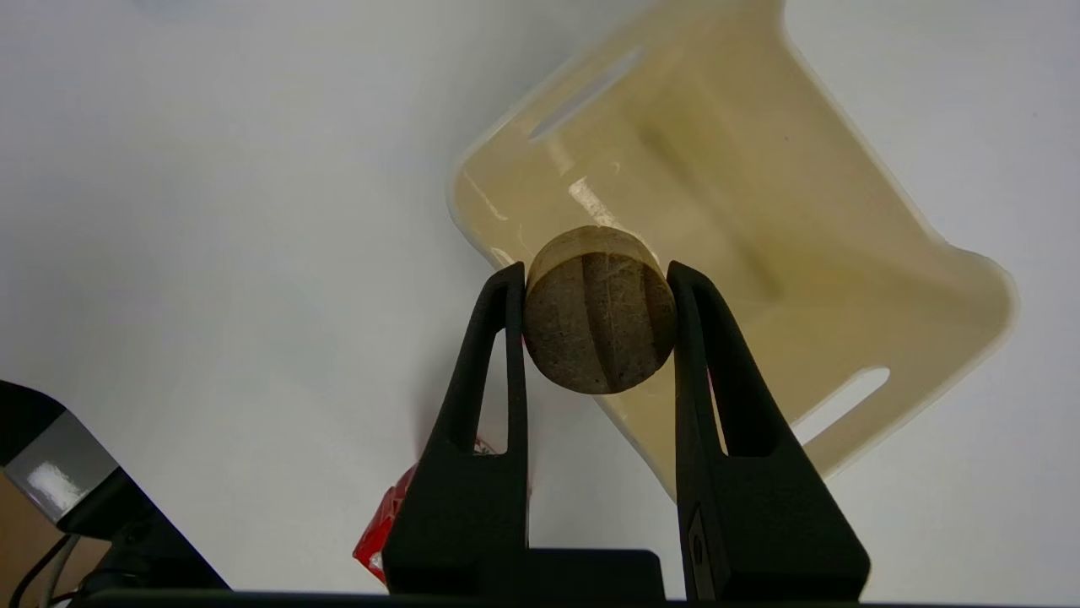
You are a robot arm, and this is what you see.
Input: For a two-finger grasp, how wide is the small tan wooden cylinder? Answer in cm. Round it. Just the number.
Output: 3
